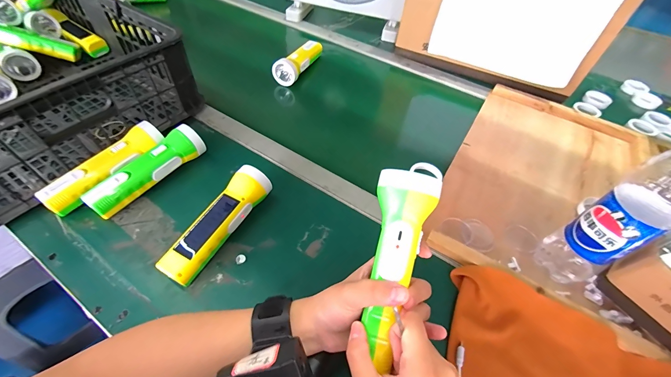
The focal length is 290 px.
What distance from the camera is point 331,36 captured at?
82.2 centimetres

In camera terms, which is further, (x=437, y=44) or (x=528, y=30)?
(x=437, y=44)

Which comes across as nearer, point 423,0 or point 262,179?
point 262,179

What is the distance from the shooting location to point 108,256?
368 millimetres

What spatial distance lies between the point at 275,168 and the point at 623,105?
2.716 feet

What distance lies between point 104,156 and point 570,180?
2.494 ft

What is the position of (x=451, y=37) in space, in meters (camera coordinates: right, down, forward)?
(0.264, -0.344, 0.663)

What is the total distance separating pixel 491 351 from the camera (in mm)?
326

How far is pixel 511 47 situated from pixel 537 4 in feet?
0.272

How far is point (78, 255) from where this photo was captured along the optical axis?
0.366 metres

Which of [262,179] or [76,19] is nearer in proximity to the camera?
[262,179]

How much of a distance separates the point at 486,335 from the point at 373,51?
0.696 m

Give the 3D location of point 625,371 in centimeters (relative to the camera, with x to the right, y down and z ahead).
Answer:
(30.9, 19.5, 31.0)

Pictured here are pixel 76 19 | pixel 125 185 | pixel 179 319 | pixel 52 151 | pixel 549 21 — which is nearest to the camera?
pixel 179 319

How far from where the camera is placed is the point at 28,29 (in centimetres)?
57.6

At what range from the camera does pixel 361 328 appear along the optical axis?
0.230 metres

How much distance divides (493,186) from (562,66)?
0.333 metres

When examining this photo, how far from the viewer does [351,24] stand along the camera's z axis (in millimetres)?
881

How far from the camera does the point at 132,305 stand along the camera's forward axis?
334 millimetres

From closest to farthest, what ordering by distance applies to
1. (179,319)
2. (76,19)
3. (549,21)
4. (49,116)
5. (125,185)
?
(179,319), (125,185), (49,116), (549,21), (76,19)

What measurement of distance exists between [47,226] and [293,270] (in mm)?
335

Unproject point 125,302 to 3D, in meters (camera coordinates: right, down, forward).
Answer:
(-0.241, 0.131, 0.335)

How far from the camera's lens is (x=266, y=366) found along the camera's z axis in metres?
0.220
